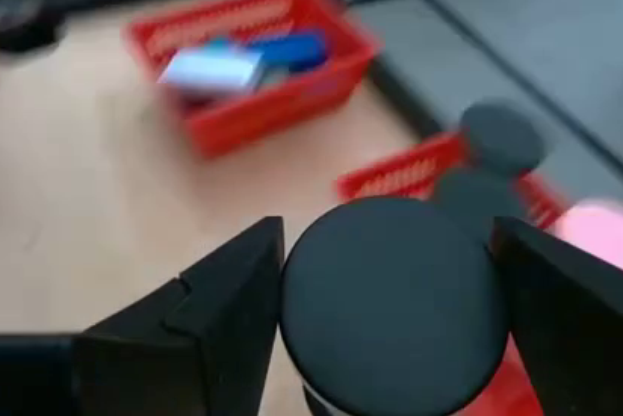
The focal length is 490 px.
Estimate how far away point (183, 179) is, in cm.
32.3
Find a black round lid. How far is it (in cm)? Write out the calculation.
Position in the image: (392, 318)
Edges: (282, 308), (502, 308)
Size in pixels = 502 - 282 = 220 px
True size ≈ 3.9 cm
Distance from the camera = focal length × true size / size in pixels = 490 × 3.9 / 220 = 8.7 cm
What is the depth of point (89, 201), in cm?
30.5
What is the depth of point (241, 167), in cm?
33.3
